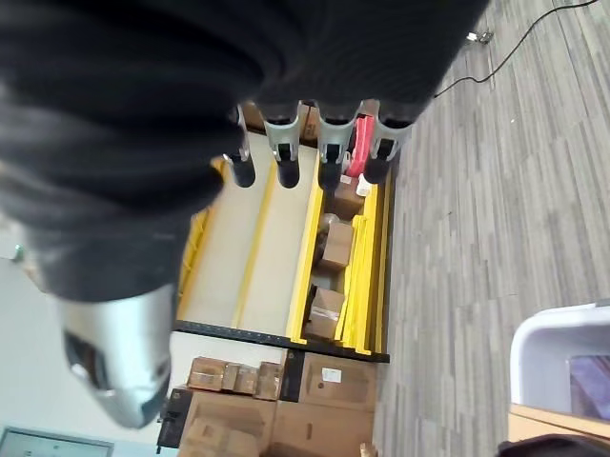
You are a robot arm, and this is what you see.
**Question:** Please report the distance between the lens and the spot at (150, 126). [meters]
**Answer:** 0.051 meters

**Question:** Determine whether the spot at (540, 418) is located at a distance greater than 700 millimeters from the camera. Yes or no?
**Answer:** No

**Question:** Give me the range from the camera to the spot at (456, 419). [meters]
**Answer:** 1.095 meters

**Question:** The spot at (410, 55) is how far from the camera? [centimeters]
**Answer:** 7.0 centimeters

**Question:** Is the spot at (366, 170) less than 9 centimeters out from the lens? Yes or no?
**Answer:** No

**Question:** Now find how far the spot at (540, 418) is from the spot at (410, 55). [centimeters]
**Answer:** 36.5 centimeters

